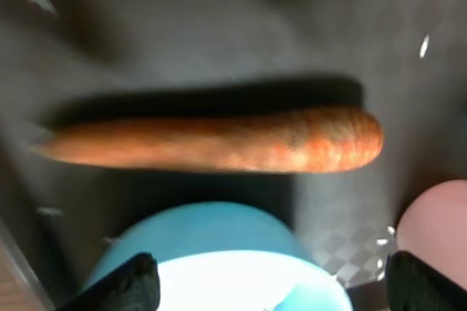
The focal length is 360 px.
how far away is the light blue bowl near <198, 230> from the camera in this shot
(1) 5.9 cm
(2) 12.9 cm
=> (2)
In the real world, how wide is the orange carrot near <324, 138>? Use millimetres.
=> 19 mm
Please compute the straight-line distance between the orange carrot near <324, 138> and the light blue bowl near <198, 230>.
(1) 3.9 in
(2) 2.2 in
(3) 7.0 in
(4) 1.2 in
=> (2)
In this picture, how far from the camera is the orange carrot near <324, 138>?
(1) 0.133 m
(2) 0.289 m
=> (1)
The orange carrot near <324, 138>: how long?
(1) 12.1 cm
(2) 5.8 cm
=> (1)
